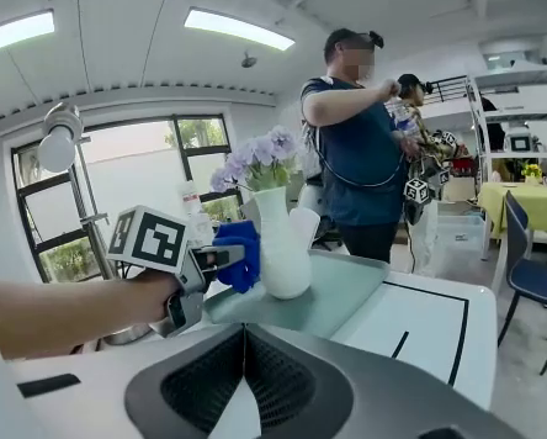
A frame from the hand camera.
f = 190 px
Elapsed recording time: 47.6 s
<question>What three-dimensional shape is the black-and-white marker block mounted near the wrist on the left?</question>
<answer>Cube</answer>
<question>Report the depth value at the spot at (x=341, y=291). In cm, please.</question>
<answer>I'd say 32.8 cm.</answer>
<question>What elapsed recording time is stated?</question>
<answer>47.6 seconds</answer>
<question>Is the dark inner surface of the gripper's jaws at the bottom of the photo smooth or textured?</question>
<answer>Textured</answer>
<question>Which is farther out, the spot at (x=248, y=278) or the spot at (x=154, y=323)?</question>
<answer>The spot at (x=248, y=278) lies farther out.</answer>
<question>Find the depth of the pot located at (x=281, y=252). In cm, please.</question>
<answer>The depth is 32.5 cm.</answer>
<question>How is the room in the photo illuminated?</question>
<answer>The room is brightly lit by ceiling light panels and daylight from the windows.</answer>
